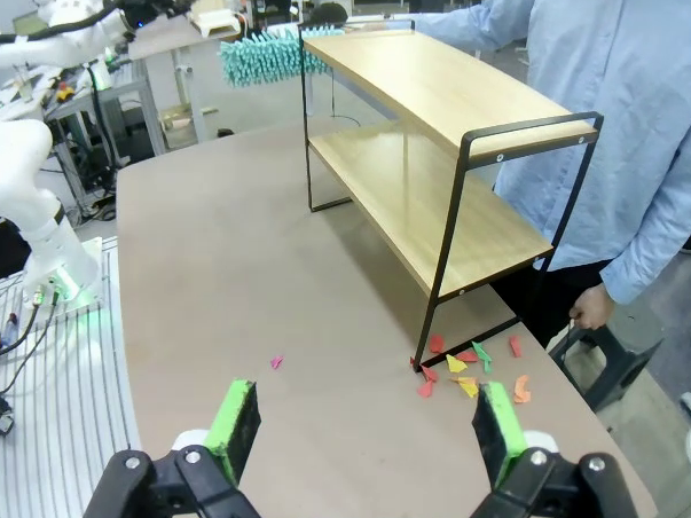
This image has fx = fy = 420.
need distance the surface at 42,403 to the surface at 130,336
[inches]
10.3 inches
Work out which of the surface at 130,336 and the surface at 558,130 is closer to the camera.
the surface at 558,130
Based on this photo, what's the distance between the surface at 460,478 and the surface at 342,453? [inches]
5.8 inches
Estimate the distance between the camera and the surface at 210,191. [inches]
36.3 inches
Please report the distance between the lens and the surface at 618,218. [inches]
20.4 inches
